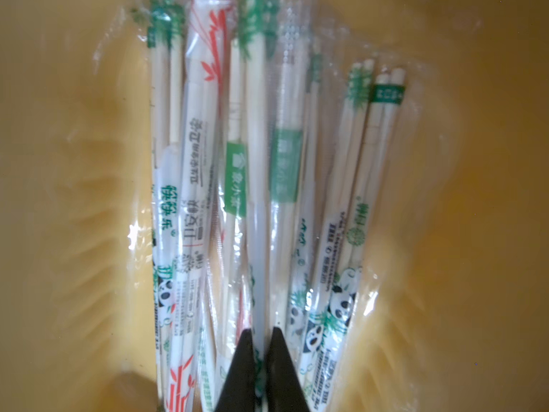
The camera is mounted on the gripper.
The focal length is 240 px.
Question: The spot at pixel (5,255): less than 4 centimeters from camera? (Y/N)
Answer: N

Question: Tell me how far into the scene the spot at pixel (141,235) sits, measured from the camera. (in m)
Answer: About 0.117 meters

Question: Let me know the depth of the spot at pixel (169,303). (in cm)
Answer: About 11.0 centimeters

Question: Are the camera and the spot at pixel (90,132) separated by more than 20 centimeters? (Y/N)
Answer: N

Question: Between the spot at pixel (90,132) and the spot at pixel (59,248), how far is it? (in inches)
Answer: About 1.7 inches

